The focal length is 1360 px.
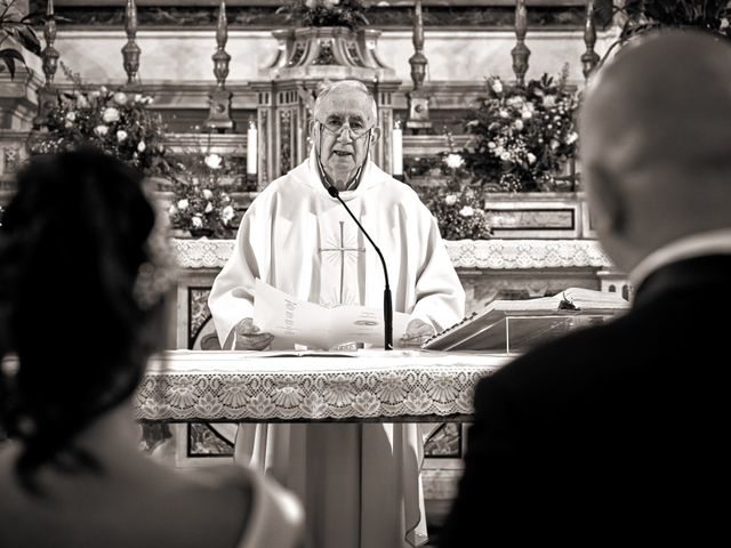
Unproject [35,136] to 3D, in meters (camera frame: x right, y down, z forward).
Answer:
(-1.96, -0.82, 8.09)

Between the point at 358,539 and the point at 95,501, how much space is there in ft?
12.2

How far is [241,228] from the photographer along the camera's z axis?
5.19 m

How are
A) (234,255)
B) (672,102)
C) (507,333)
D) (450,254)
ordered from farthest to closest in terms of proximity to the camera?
(450,254)
(234,255)
(507,333)
(672,102)

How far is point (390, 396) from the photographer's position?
3.81 meters

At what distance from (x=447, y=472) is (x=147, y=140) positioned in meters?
2.53

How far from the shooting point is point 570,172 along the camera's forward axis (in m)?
8.36

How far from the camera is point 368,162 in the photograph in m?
5.37

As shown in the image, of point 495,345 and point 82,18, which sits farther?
point 82,18

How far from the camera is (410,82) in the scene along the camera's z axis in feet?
31.3

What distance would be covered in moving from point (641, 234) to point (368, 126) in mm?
3725

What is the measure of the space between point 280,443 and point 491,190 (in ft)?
10.4

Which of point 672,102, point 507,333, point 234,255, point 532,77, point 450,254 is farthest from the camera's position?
point 532,77

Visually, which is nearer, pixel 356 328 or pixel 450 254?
pixel 356 328

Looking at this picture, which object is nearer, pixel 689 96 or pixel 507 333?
pixel 689 96

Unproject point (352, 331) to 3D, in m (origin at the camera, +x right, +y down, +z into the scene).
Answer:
(-0.04, 0.18, 4.29)

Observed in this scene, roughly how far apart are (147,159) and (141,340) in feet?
21.1

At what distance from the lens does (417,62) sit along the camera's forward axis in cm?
888

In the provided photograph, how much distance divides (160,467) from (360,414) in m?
2.46

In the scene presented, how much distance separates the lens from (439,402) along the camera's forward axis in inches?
150

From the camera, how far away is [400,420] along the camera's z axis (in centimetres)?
383

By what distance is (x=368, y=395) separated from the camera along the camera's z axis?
12.5ft

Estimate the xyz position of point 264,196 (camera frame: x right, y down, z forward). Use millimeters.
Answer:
(-401, -306, 5398)
